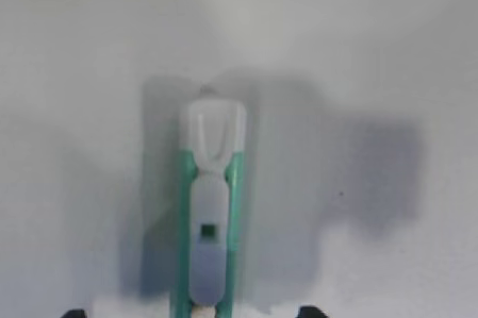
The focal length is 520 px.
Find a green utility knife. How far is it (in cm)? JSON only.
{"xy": [214, 121], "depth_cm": 11.8}
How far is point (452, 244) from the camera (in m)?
0.14
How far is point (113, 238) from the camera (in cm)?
13.5
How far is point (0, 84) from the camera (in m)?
0.12
